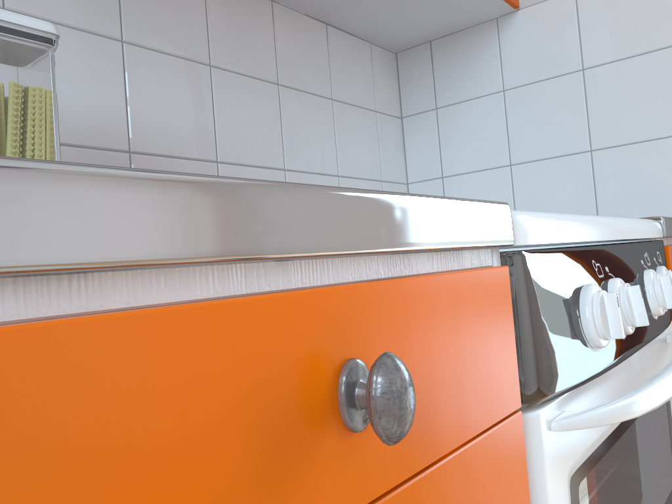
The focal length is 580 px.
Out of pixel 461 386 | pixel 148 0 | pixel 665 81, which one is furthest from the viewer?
pixel 665 81

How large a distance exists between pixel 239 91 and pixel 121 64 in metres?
0.26

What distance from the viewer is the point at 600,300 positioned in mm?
515

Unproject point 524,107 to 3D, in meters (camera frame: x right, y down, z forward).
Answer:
(0.50, -0.34, 1.41)

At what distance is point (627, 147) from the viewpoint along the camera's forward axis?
4.16 feet

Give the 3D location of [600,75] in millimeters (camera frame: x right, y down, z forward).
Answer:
(630, -380, 1301)

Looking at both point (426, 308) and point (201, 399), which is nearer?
point (201, 399)

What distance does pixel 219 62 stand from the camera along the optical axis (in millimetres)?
1128

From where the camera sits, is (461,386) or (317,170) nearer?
(461,386)

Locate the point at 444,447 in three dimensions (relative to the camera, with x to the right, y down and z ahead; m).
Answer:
(0.07, 0.12, 0.33)

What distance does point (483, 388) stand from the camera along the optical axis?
14.8 inches

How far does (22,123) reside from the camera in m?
0.62

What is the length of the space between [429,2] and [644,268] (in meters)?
0.86

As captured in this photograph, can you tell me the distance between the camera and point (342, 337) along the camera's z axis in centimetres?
27

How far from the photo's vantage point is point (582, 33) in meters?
1.32

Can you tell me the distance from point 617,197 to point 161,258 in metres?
1.30

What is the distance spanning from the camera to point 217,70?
3.68 feet

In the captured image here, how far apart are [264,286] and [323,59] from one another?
1.23m

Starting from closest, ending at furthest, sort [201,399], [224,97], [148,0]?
[201,399]
[148,0]
[224,97]

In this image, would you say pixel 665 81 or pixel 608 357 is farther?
pixel 665 81

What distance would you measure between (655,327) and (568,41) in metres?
0.86

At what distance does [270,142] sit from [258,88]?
0.11 m

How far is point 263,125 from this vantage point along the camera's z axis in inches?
47.5
